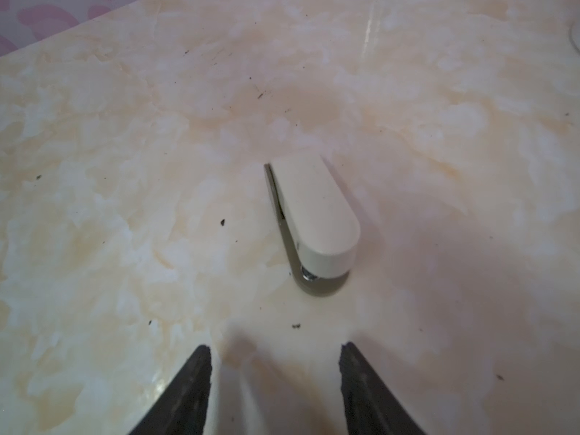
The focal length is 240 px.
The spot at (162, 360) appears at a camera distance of 4.1 inches.
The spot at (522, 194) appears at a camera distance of 5.3 inches.
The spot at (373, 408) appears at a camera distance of 2.5 inches.
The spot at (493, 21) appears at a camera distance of 8.0 inches.
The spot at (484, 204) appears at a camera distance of 5.2 inches.
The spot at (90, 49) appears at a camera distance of 8.9 inches.
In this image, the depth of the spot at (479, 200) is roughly 5.3 inches.
